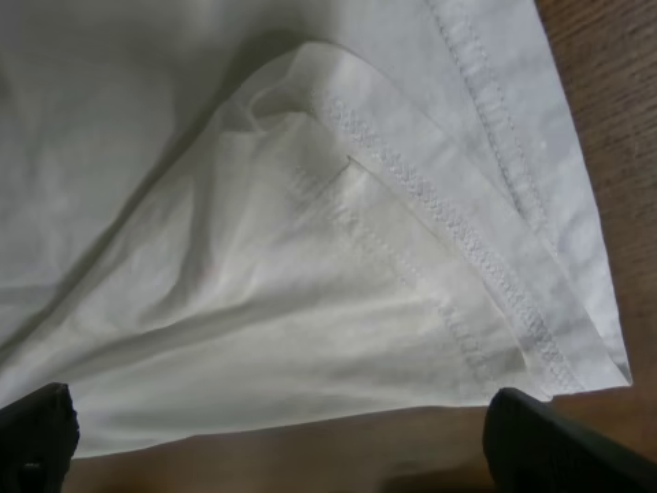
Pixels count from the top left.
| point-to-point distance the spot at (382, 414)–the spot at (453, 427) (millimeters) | 34 |
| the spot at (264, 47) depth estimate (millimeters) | 125 |
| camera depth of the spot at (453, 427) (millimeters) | 221 |
